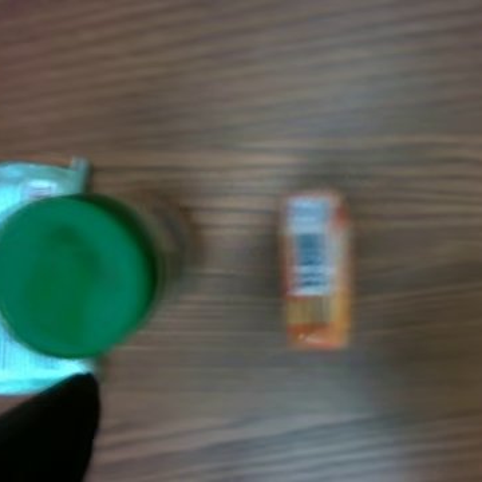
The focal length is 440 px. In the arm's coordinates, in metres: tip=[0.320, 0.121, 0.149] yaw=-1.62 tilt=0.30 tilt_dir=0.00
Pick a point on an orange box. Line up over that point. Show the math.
Orange box: at (315, 229)
Where the gripper would land: (308, 286)
Gap right in the picture ≈ 0.003 m
Gap up in the picture ≈ 0.026 m
Picture right, in the arm's axes = (cos(yaw), sin(yaw)) = (cos(-1.62), sin(-1.62)) = (-0.049, -0.999)
Picture up, in the arm's axes = (-sin(yaw), cos(yaw)) = (0.999, -0.049)
Move = gap right × picture right + gap up × picture up = 0.003 × (-0.049, -0.999) + 0.026 × (0.999, -0.049) = (0.026, -0.004) m
New position = tip + move = (0.320, 0.121) + (0.026, -0.004) = (0.346, 0.117) m
Distance to move = √(0.026² + (-0.004)²) = 0.026 m
Lined up already (within 0.02 m)? 0.026 ≥ 0.02, so no
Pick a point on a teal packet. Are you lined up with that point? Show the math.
Teal packet: at (0, 368)
Where the gripper would land: (308, 286)
Gap right in the picture ≈ -0.169 m
Gap up in the picture ≈ -0.054 m
Picture right, in the arm's axes = (cos(yaw), sin(yaw)) = (cos(-1.62), sin(-1.62)) = (-0.049, -0.999)
Picture up, in the arm's axes = (-sin(yaw), cos(yaw)) = (0.999, -0.049)
Move = gap right × picture right + gap up × picture up = -0.169 × (-0.049, -0.999) + (-0.054) × (0.999, -0.049) = (-0.046, 0.171) m
New position = tip + move = (0.320, 0.121) + (-0.046, 0.171) = (0.274, 0.292) m
Distance to move = √((-0.046)² + 0.171²) = 0.177 m
Lined up (within 0.02 m)? 0.177 ≥ 0.02, so no
